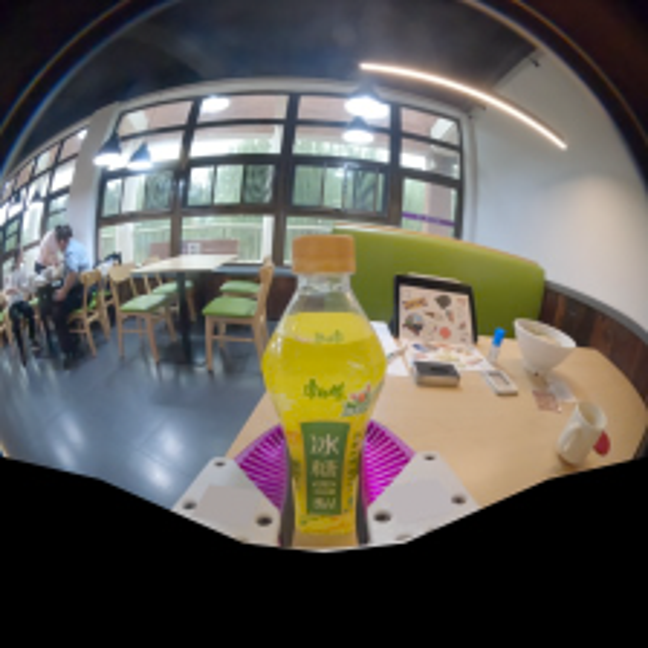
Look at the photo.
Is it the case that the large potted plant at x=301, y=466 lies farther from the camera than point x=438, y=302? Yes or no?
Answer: I can't answer that: there isn't a large potted plant in the photo.
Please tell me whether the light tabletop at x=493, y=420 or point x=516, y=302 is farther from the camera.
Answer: point x=516, y=302
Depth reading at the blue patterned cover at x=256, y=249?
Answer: This image doesn't seem to have a blue patterned cover in it.
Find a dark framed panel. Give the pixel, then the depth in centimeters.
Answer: x=435, y=308, 64.6 centimeters
